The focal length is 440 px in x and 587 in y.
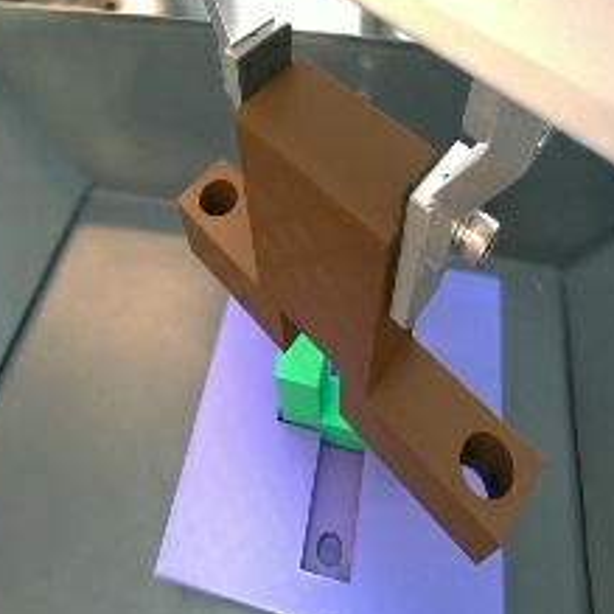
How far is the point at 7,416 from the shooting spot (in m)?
0.406

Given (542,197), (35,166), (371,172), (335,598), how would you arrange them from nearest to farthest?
(371,172), (335,598), (542,197), (35,166)

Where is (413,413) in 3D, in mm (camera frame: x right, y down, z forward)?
(40, 30, 166)

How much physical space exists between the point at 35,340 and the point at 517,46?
1.594 ft

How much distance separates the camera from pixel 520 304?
42.8cm

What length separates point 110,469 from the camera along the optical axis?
38.1cm

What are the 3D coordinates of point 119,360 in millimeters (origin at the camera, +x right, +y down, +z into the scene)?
(-183, 39, 425)

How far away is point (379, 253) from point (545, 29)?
5.6 centimetres

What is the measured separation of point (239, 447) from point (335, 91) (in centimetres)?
24.1

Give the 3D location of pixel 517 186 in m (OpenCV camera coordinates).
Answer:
(0.195, -0.084, 0.404)

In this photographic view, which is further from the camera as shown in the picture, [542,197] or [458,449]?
[542,197]

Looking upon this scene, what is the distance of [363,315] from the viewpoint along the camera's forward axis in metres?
0.136

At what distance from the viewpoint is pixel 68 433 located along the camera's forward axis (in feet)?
1.299

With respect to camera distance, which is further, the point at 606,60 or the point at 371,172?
the point at 371,172

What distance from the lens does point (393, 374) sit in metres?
0.173

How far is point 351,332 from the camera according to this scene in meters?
0.147

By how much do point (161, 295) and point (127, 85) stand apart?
160 mm

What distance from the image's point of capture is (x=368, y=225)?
11.2 cm

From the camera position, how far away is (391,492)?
0.308 meters

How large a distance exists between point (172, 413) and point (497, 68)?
378 millimetres

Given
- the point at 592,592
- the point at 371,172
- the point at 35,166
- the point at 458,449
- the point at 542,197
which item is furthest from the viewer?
the point at 35,166

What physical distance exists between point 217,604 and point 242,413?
11.2 cm

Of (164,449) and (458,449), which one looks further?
(164,449)
